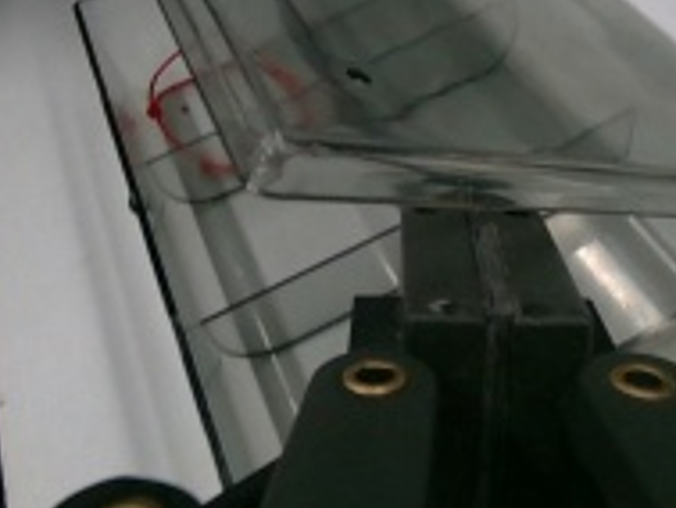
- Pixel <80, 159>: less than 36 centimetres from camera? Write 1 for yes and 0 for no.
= 1
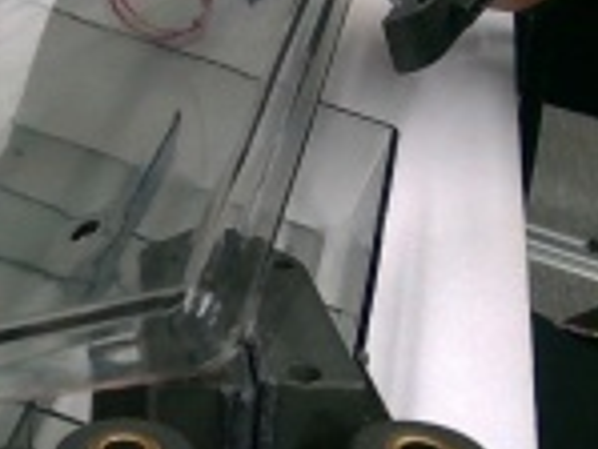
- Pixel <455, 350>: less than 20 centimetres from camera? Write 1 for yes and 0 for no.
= 0
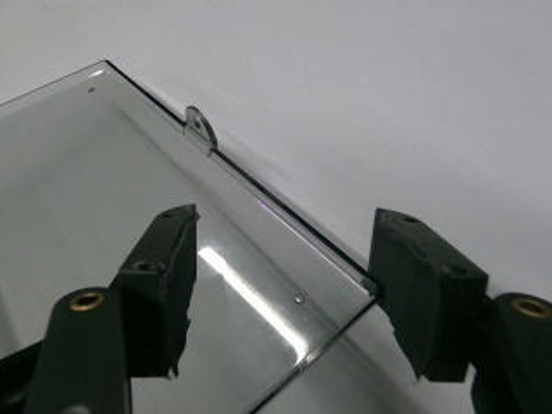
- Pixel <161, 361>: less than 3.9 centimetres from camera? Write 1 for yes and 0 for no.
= 0
